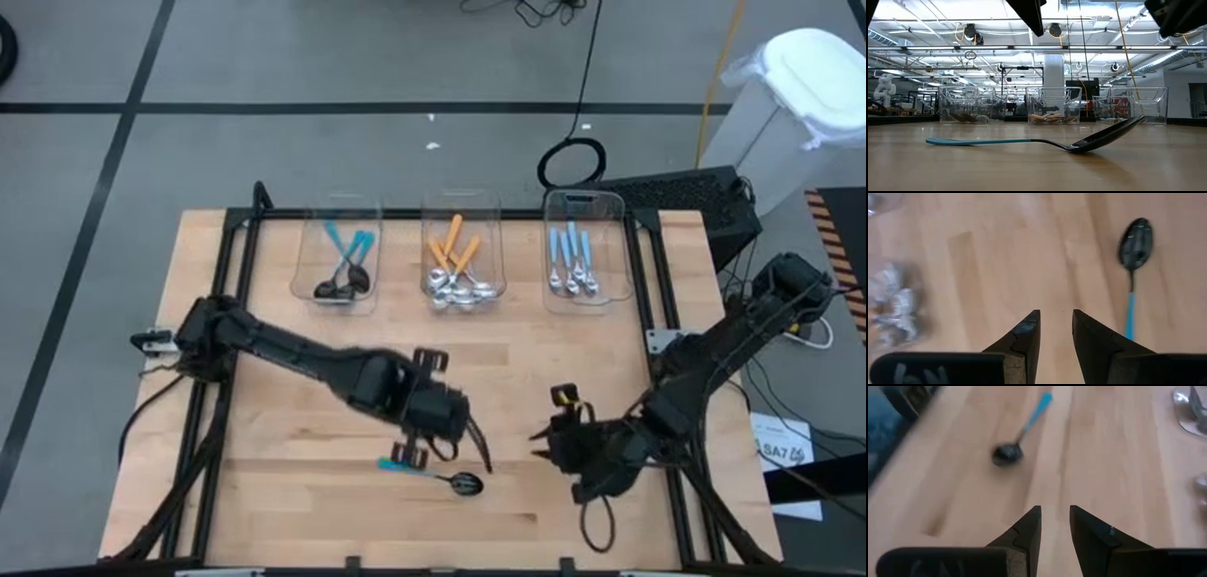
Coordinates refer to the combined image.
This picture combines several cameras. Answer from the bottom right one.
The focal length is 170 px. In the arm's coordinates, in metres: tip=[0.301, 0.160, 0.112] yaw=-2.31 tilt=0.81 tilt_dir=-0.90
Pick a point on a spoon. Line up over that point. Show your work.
Spoon: at (1019, 439)
Going straight down, the gripper lands at: (1030, 536)
Gap right in the image ≈ -0.021 m
Gap up in the image ≈ 0.148 m
Image right, in the arm's axes = (cos(yaw), sin(yaw)) = (cos(-2.31), sin(-2.31)) = (-0.674, -0.739)
Image up, in the arm's axes = (-sin(yaw), cos(yaw)) = (0.739, -0.674)
Move = gap right × image right + gap up × image up = -0.021 × (-0.674, -0.739) + 0.148 × (0.739, -0.674) = (0.124, -0.084) m
Goal = tip + move = (0.301, 0.160) + (0.124, -0.084) = (0.425, 0.076) m
Distance to move = √(0.124² + (-0.084)²) = 0.150 m
Lined up before the move (within 0.02 m)? 0.150 ≥ 0.02, so no
